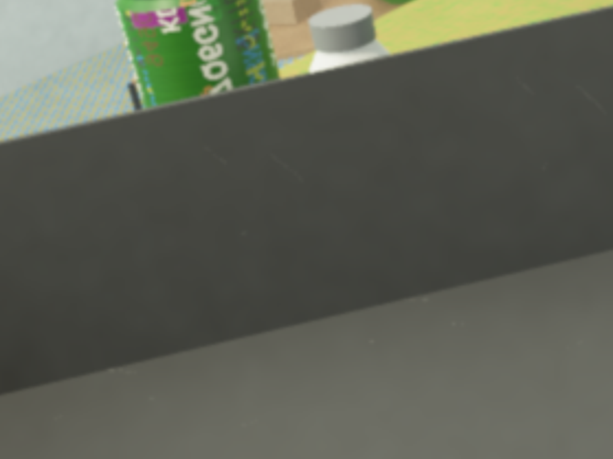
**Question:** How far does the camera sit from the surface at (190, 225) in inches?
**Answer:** 23.5

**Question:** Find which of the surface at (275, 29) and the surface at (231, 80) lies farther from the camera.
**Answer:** surface at (275, 29)

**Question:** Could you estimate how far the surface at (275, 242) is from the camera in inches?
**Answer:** 23.7

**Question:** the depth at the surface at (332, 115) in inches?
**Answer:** 22.8

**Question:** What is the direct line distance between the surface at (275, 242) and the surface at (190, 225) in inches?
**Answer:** 1.5

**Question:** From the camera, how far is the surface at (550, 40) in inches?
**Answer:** 22.4

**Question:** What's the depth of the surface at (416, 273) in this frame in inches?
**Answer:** 24.1

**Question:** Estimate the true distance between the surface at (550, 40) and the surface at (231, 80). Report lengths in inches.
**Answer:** 7.2

